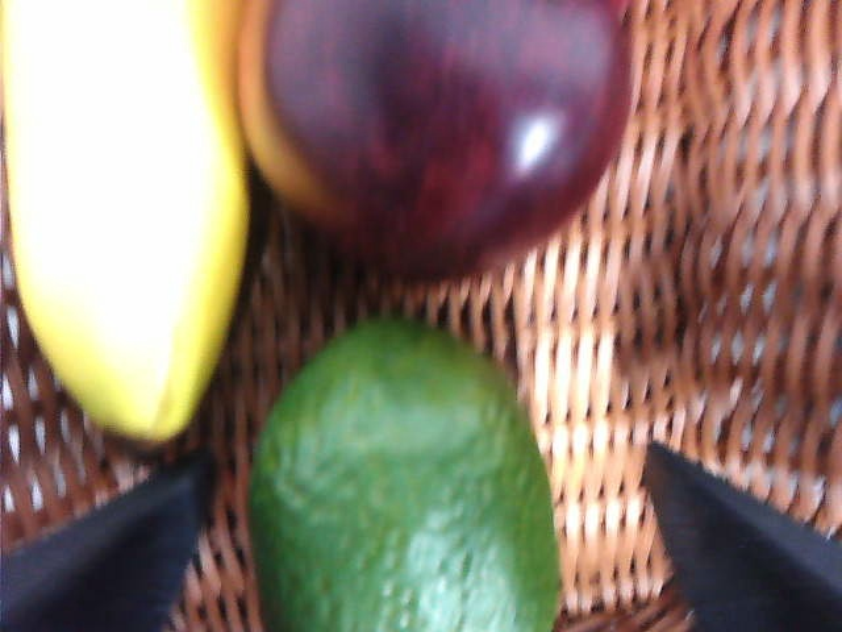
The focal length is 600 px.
Find the left/right offset of the wicker basket at [684, 263] relative to the tips of the gripper. In m, please.
Answer:
0.060m right
How far is the yellow banana at [126, 199] from the end of the gripper fingers? In m, please.
Answer:
0.075m
How much distance separates the camera from the dark maroon fruit at [442, 125]? In m, please.
Answer:
0.082m
What's the remaining forward stroke to the wicker basket at [684, 263]? In m, please.
Answer:
0.035m
Quick one: lateral offset from the jaws to the avocado at [401, 487]? In m, please.
Answer:
0.006m left
